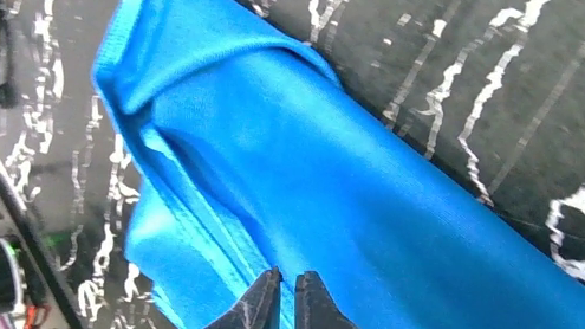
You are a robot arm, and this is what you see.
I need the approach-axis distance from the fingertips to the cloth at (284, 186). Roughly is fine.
5 cm
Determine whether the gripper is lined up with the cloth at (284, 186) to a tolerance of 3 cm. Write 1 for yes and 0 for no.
1
